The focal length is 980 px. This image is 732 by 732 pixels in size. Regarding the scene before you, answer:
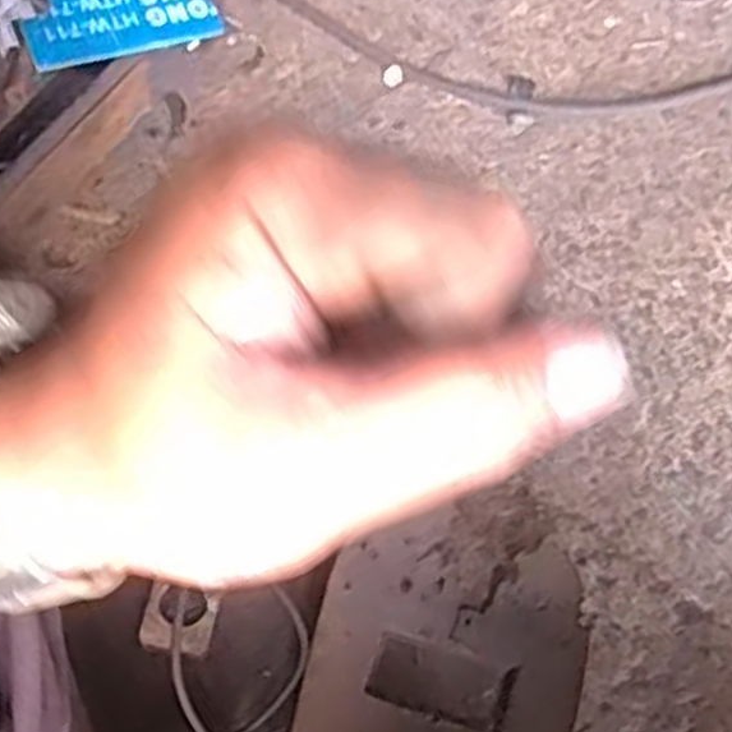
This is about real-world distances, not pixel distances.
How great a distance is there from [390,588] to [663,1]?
806 millimetres

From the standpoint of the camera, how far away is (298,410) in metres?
0.162

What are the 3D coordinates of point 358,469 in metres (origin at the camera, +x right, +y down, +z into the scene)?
(-0.001, 0.018, 0.167)

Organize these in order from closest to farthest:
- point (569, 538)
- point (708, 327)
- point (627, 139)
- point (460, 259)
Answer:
point (460, 259)
point (569, 538)
point (708, 327)
point (627, 139)

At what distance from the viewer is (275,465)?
0.168 m

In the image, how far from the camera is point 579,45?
1.146 m

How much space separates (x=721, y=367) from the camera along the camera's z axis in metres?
0.953

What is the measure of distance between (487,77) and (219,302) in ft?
3.285

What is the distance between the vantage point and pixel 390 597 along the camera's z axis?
30.72 inches

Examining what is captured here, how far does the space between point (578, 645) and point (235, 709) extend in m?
0.266

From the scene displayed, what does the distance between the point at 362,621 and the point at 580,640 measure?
16.7cm

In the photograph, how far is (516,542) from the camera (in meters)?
0.848

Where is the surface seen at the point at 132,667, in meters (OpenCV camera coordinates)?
(-0.181, 0.234, 0.739)

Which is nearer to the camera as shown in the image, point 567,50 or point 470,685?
point 470,685

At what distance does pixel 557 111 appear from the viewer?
3.595 ft

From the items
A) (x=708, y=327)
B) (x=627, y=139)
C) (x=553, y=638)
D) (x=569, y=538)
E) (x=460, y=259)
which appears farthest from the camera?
(x=627, y=139)

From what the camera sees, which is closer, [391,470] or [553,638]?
[391,470]

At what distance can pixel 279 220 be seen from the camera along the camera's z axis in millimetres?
167

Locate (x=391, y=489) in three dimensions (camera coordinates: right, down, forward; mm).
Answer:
(4, 22, 169)

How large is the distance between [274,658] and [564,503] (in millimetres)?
290

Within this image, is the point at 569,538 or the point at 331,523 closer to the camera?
the point at 331,523

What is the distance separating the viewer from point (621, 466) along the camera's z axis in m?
0.890

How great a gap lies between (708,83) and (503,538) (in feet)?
2.005
